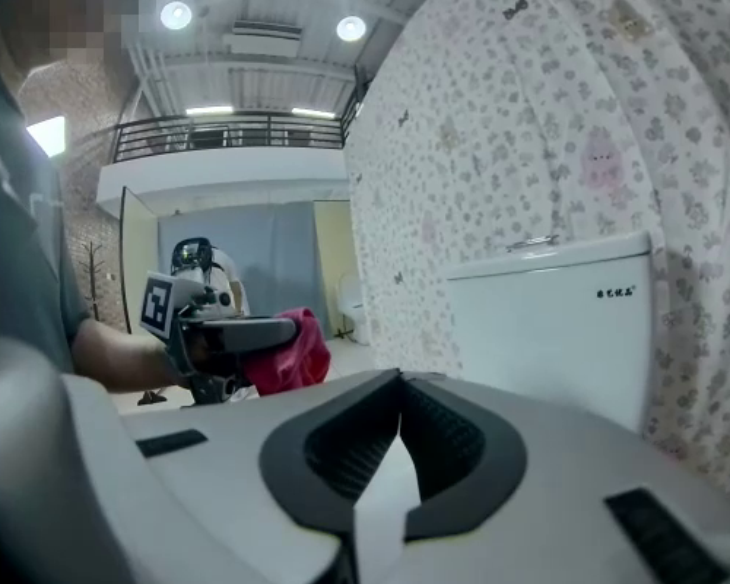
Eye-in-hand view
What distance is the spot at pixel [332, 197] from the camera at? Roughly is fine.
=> About 3424 millimeters.
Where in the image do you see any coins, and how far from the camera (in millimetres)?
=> No coins in view.
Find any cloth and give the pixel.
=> [298, 351]
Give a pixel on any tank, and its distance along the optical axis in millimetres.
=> [554, 314], 248 millimeters
